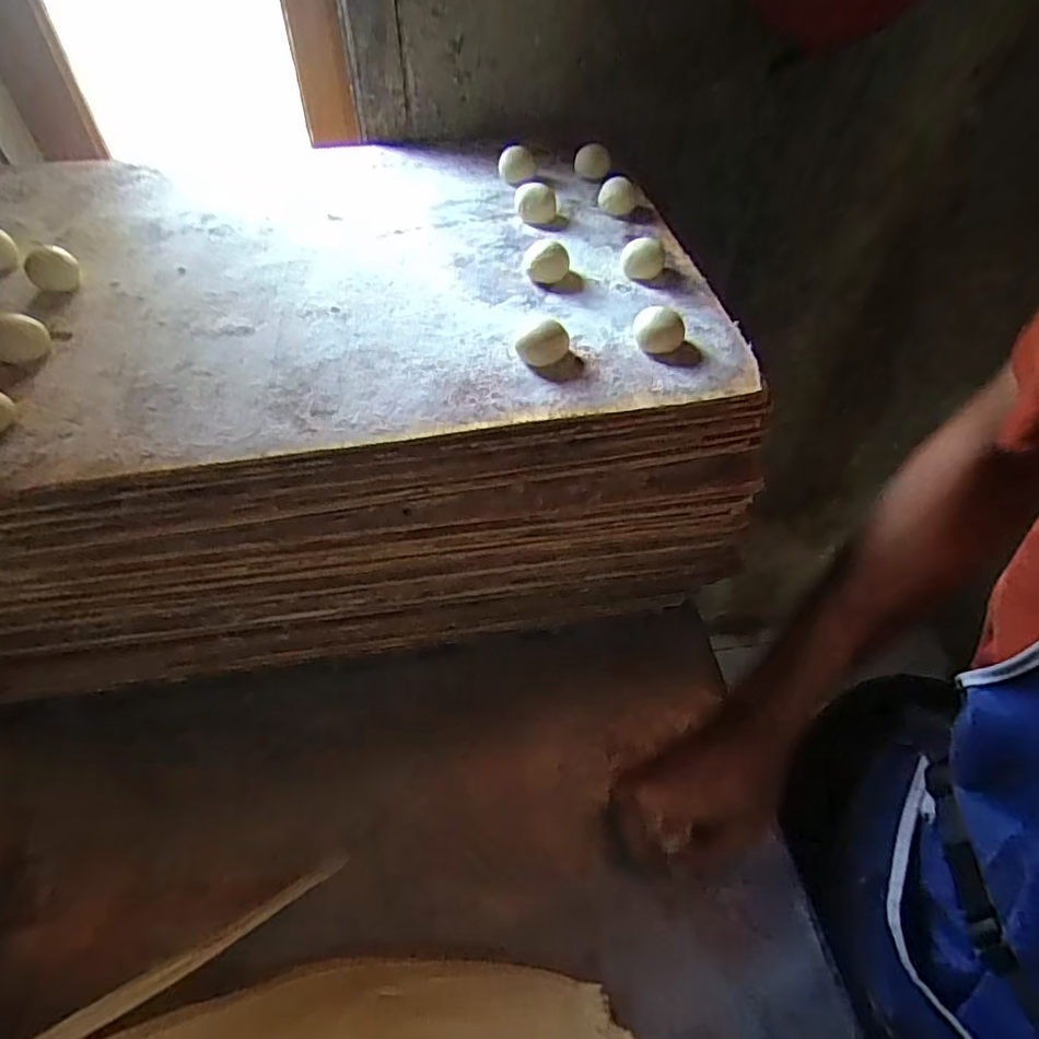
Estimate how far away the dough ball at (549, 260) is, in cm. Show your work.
Endpoints: (547, 239), (547, 287)
Actual size ≈ 3.6 cm
Apparent size = 287 - 239 = 48 px
Focal length ≈ 650 px
Distance = focal length * actual size / apparent size = 650 * 3.6 / 48 = 48.8 cm
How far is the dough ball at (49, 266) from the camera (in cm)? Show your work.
Endpoints: (23, 268), (80, 268)
Actual size ≈ 4.2 cm
Apparent size = 80 - 23 = 57 px
Distance = focal length * actual size / apparent size = 650 * 4.2 / 57 = 47.9 cm
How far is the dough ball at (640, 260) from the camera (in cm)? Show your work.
Endpoints: (619, 257), (665, 257)
Actual size ≈ 3.5 cm
Apparent size = 665 - 619 = 46 px
Distance = focal length * actual size / apparent size = 650 * 3.5 / 46 = 49.5 cm
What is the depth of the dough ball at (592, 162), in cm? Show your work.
Endpoints: (592, 142), (592, 181)
Actual size ≈ 3.6 cm
Apparent size = 181 - 142 = 39 px
Distance = focal length * actual size / apparent size = 650 * 3.6 / 39 = 60.0 cm
